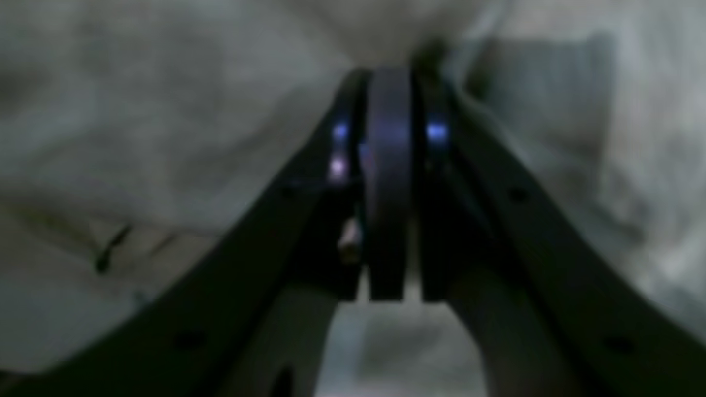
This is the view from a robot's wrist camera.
Looking through the camera, the spot at pixel (534, 9) is about 4 inches away.
The distance from the camera to the spot at pixel (379, 123) is 4 inches.
The estimated distance from the spot at pixel (418, 396) to the spot at pixel (534, 9) is 4 inches.
The distance from the camera to the spot at pixel (26, 279) is 7 inches.
In the depth comparison of the spot at pixel (418, 396) and the spot at pixel (201, 123), the closer one is the spot at pixel (201, 123).
